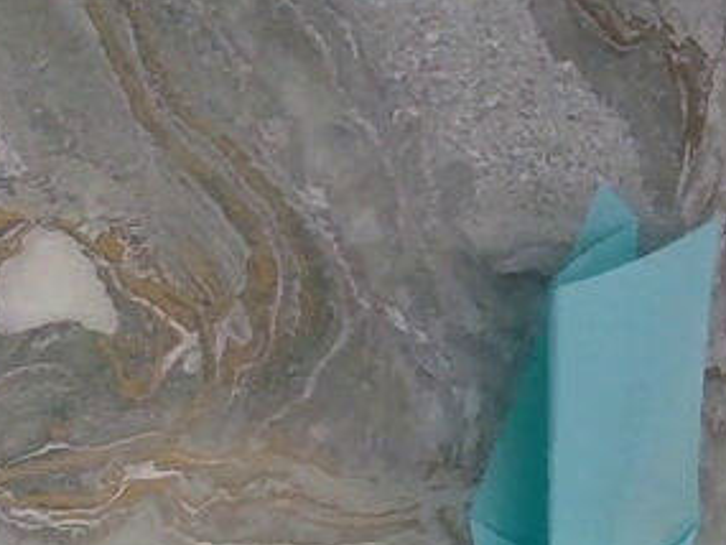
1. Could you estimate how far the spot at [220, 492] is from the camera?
Approx. 19.5 cm
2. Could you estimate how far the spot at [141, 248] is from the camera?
Approx. 18.5 cm
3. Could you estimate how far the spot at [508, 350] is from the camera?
Approx. 24.7 cm
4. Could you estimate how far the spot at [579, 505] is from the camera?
Approx. 26.0 cm
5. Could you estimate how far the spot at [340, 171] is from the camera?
Approx. 21.3 cm
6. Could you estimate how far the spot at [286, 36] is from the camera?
Approx. 20.4 cm
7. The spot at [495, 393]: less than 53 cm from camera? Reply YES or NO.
YES
